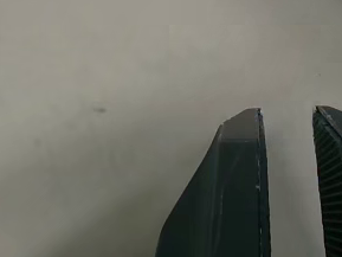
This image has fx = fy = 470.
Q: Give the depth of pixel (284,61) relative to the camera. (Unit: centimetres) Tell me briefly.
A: Somewhere near 13.3 centimeters.
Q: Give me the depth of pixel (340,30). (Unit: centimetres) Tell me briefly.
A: Somewhere near 13.1 centimeters.
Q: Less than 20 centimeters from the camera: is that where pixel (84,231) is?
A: Yes
